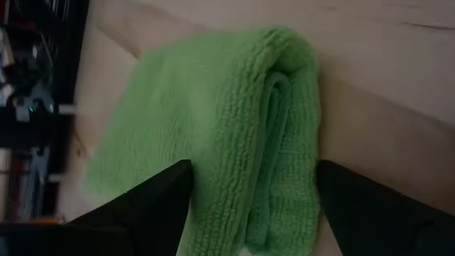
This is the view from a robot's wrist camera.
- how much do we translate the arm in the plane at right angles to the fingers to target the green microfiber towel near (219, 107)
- Shift 1.6 cm to the left and 2.9 cm up.
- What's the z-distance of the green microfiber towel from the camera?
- The depth is 9.7 cm.
